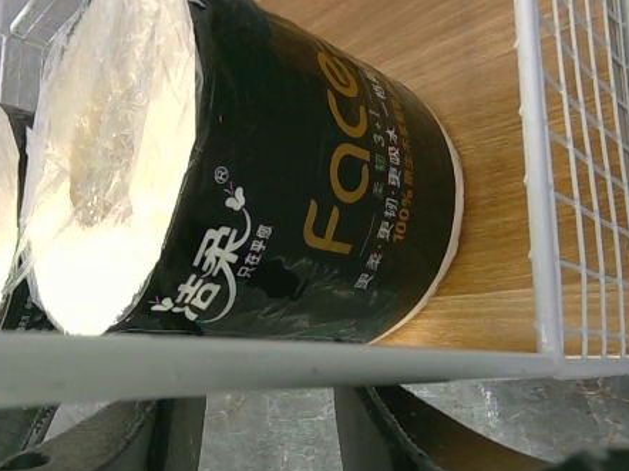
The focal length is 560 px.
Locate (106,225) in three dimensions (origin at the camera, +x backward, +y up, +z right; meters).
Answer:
(-0.134, 0.002, -0.051)

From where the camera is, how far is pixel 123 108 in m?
0.135

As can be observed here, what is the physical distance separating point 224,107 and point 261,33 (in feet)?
0.083

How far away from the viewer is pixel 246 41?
0.124 meters

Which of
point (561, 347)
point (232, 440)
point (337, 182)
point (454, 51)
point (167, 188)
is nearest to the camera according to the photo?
point (561, 347)

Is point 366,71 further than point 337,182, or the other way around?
point 366,71

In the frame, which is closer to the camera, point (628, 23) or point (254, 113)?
point (254, 113)

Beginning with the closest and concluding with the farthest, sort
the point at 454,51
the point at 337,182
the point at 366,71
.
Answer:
the point at 337,182, the point at 366,71, the point at 454,51

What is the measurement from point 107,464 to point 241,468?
209mm

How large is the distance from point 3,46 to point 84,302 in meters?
0.596

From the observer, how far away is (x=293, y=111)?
0.129 meters

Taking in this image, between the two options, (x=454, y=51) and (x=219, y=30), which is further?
(x=454, y=51)

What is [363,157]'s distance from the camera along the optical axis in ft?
0.473

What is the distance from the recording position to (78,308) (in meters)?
0.138

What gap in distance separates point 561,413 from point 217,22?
14.6 cm

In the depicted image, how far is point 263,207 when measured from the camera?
125 millimetres

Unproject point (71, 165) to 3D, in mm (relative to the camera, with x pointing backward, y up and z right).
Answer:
(-153, 20, -68)

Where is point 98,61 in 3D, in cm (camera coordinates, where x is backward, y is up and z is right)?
(-14.8, 4.6, -5.8)

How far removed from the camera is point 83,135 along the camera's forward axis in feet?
0.492

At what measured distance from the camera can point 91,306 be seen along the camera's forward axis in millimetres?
133

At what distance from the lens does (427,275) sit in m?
0.174

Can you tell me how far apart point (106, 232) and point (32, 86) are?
474 millimetres

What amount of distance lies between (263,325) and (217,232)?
35 millimetres
